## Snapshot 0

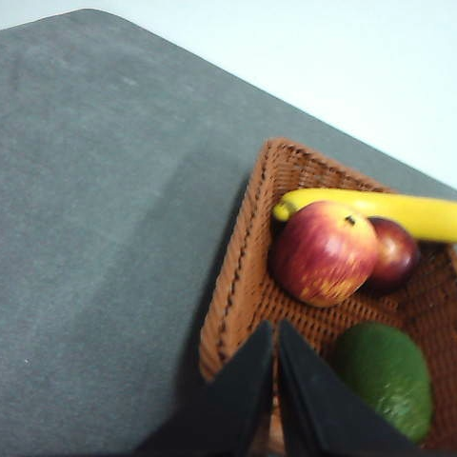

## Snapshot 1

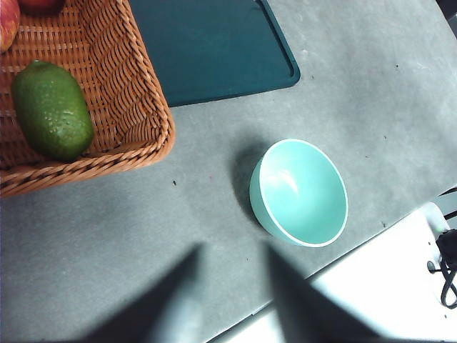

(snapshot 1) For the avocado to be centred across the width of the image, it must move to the right.
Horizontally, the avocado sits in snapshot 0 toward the right.
